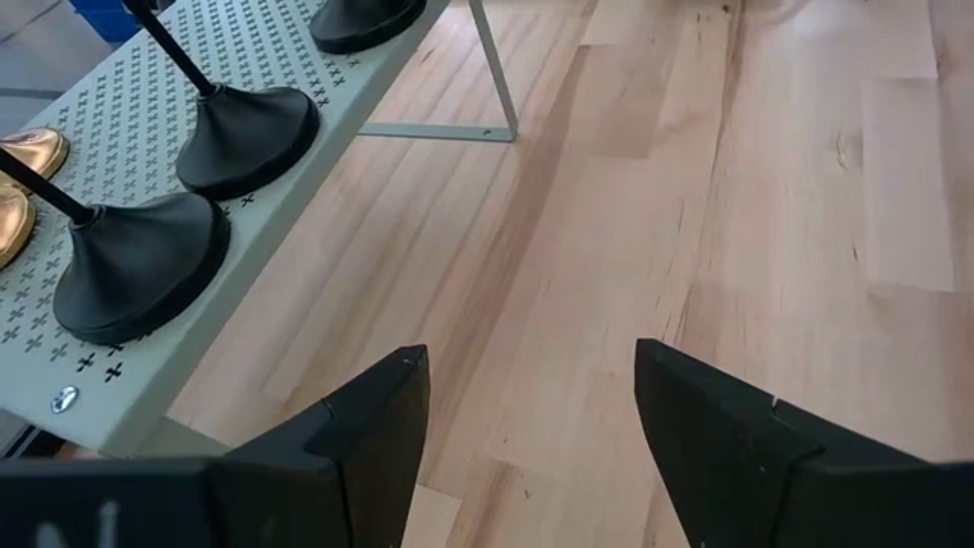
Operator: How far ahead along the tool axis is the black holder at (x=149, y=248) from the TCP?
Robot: ~7.0 centimetres
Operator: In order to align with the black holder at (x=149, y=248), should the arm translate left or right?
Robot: left
